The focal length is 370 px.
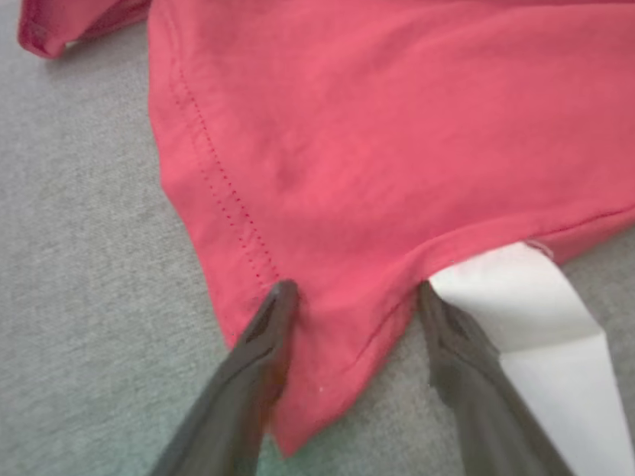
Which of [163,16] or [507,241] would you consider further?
[163,16]

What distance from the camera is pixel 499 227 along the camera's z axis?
0.099 metres

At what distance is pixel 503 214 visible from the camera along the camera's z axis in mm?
101

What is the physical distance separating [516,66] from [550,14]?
0.087 ft

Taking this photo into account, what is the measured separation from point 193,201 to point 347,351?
6.2 cm

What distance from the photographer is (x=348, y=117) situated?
12.4 centimetres

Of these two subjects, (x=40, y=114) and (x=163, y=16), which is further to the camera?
(x=40, y=114)

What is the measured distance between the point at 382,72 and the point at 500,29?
47 millimetres

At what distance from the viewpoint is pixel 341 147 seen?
118 millimetres

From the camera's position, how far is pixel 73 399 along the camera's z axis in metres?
0.097

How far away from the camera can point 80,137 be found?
0.480 feet

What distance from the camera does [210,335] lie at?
9.9 cm

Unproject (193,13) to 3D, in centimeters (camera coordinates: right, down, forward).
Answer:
(-4.0, -7.4, 13.0)

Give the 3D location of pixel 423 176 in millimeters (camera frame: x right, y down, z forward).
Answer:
(31, -18, 107)

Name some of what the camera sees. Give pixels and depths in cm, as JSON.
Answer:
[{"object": "red hem", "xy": [325, 367], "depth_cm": 9.0}, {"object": "white tag", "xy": [540, 320], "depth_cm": 8.6}]

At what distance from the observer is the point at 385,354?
0.300 ft

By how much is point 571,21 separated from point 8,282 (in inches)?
8.00

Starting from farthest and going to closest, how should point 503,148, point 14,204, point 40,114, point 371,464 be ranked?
point 40,114
point 14,204
point 503,148
point 371,464
